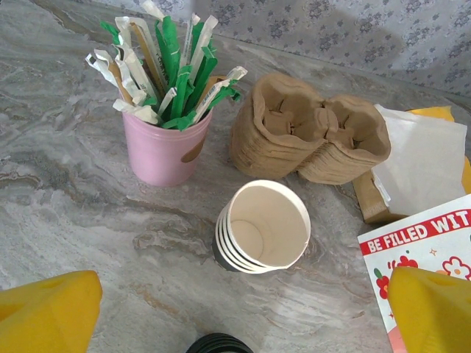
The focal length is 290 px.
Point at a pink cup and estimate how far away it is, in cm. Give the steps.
Pixel: (164, 154)
Endpoints: (128, 149), (202, 147)
Span in pixels = sqrt((202 - 128)^2 + (149 - 147)^2) = 74 px
Physical span ≈ 9.6 cm
Distance from the camera = focal length * physical span / span in pixels = 290 * 9.6 / 74 = 37.6 cm
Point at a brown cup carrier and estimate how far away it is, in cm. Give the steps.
Pixel: (327, 141)
Endpoints: (238, 116), (384, 160)
Span in pixels = sqrt((384 - 238)^2 + (160 - 116)^2) = 152 px
Physical span ≈ 21.0 cm
Distance from the camera = focal length * physical span / span in pixels = 290 * 21.0 / 152 = 40.1 cm
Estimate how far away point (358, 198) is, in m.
0.511
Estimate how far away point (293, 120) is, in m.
0.417
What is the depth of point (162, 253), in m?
0.398
